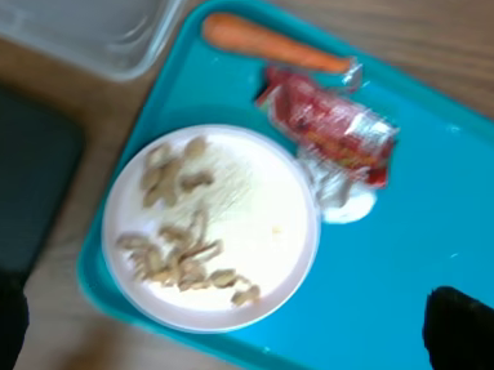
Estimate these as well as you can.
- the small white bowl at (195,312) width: 18.9 cm.
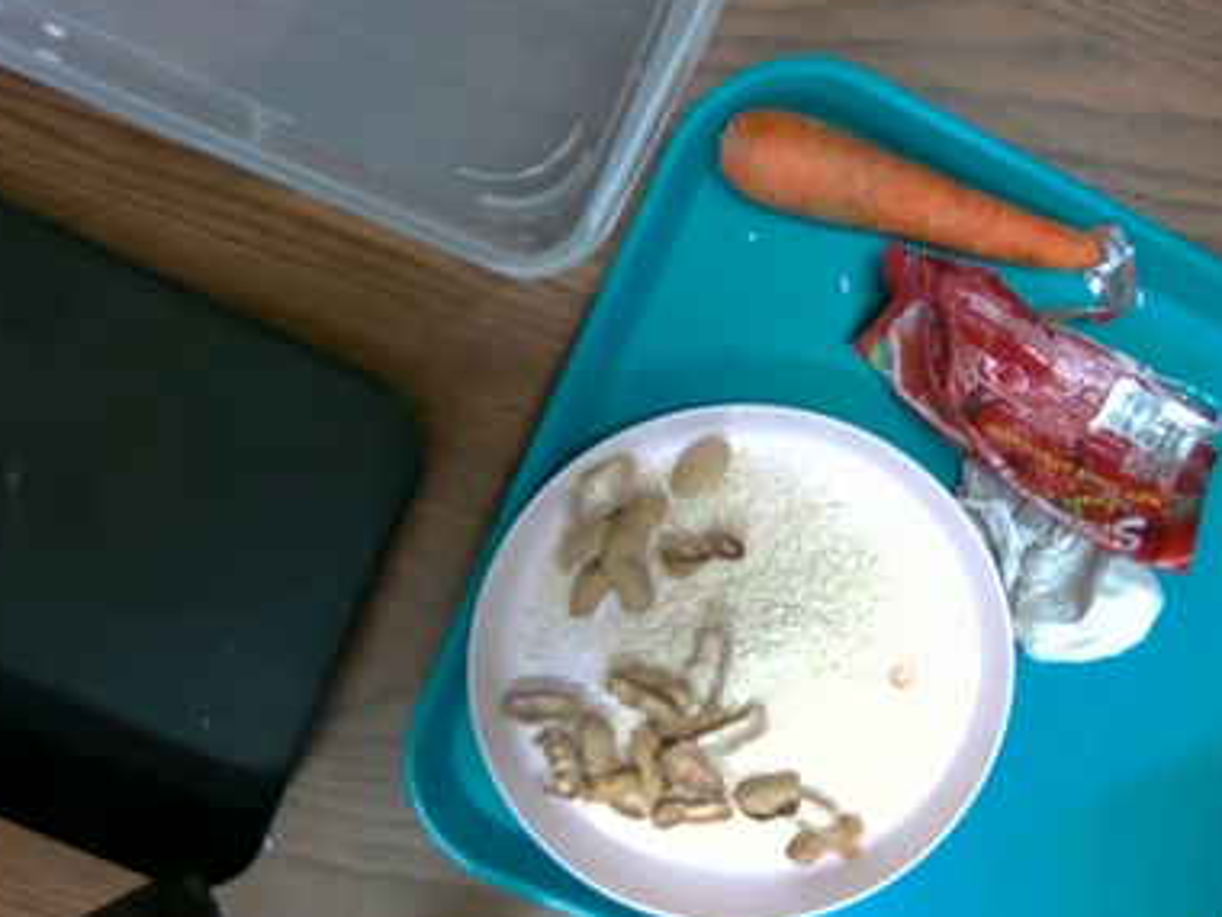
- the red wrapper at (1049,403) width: 5.5 cm.
